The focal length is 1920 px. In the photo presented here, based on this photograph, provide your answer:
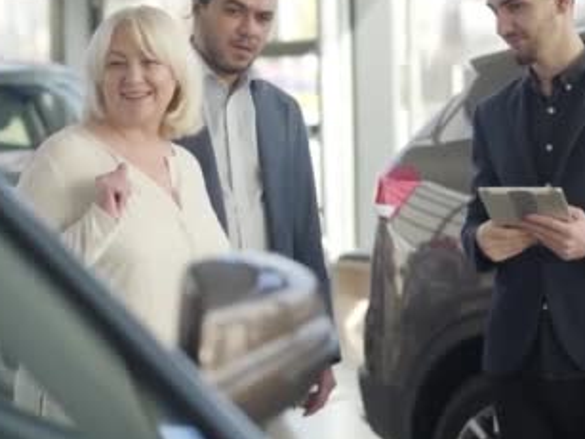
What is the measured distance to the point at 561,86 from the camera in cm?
360

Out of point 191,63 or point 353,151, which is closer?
point 191,63

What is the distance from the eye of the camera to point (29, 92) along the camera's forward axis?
8332mm

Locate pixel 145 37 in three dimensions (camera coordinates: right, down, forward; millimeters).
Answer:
(-247, -307, 3244)

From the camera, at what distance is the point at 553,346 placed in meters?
3.55

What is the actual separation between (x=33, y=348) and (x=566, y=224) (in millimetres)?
1852

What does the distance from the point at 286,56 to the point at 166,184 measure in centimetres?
808

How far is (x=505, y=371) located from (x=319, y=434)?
3.88 m

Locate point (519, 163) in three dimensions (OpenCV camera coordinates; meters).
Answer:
(0.44, -0.11, 3.69)

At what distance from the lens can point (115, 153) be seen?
321cm

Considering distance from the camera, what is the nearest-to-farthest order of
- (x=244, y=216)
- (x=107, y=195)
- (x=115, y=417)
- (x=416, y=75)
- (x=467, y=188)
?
(x=115, y=417)
(x=107, y=195)
(x=244, y=216)
(x=467, y=188)
(x=416, y=75)

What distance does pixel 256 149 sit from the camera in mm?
3994

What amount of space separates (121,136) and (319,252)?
862 mm

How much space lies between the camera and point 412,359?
4.88 meters

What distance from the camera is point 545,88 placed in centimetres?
363

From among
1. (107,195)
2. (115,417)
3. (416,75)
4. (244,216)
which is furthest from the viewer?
(416,75)

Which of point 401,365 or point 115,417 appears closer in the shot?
point 115,417

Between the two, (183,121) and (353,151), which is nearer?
(183,121)

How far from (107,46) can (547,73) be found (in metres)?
0.87

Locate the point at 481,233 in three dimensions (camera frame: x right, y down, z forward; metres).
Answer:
(0.36, 0.03, 3.65)

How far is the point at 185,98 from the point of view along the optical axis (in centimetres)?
332

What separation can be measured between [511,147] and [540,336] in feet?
1.26

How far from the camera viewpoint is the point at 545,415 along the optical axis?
11.9ft
